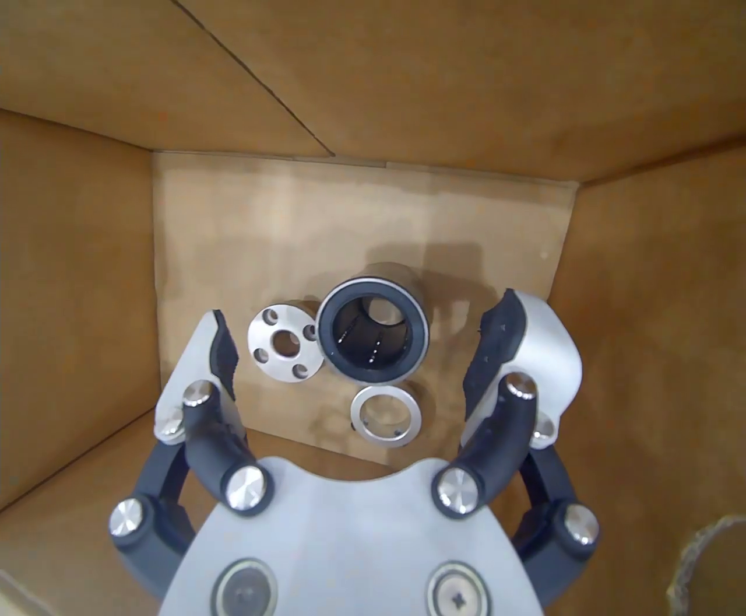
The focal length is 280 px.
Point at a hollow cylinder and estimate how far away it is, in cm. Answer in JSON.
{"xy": [371, 321], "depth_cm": 18.3}
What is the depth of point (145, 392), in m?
0.231
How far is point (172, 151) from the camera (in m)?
0.193
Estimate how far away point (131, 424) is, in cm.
22.0
